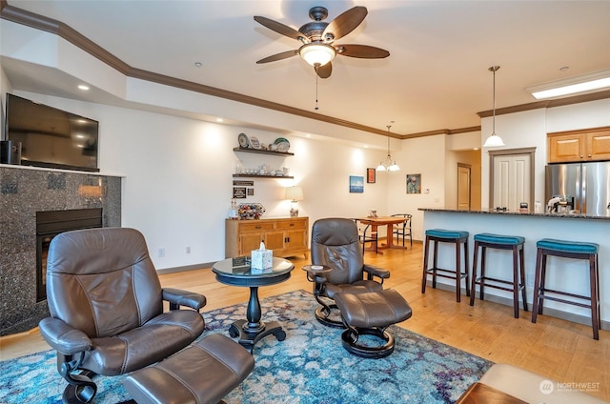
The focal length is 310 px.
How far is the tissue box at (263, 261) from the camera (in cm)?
262.5
